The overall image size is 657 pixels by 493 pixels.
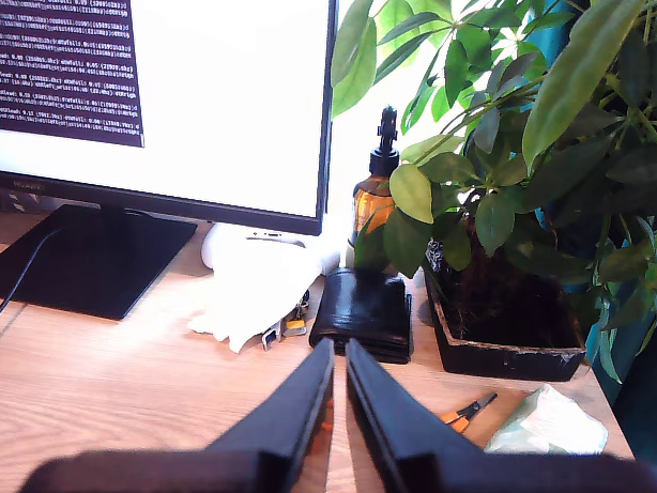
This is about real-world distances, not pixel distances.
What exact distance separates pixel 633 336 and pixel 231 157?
464mm

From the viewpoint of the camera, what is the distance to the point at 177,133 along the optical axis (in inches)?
16.08

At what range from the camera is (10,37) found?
39.4 centimetres

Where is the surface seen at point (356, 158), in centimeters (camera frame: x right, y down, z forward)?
(3.2, -9.9, 54.7)

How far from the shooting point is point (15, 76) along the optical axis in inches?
16.13

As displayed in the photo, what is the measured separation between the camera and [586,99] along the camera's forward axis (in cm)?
16.9

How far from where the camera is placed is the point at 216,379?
0.428 metres

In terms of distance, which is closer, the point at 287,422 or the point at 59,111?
the point at 287,422

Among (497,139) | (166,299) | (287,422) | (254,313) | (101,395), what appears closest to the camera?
(287,422)

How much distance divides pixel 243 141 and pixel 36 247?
32.5 cm

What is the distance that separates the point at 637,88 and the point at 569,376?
25.7 cm

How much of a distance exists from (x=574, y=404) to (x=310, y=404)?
0.382 meters

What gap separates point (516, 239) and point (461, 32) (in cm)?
19.1

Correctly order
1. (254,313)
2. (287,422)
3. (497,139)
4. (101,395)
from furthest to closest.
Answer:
(254,313), (101,395), (497,139), (287,422)

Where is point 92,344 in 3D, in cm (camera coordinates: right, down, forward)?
(-21.9, 9.2, 45.5)

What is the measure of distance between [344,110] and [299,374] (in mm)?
315

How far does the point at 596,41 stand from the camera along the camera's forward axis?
0.169 metres

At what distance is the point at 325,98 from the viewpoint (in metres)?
0.373

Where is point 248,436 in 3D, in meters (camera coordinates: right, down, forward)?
(-0.013, 0.032, 0.082)

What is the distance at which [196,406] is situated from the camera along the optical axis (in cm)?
40.3

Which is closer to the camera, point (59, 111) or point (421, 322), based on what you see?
point (59, 111)

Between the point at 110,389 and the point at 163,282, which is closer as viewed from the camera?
the point at 110,389

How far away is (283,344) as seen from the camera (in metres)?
0.468
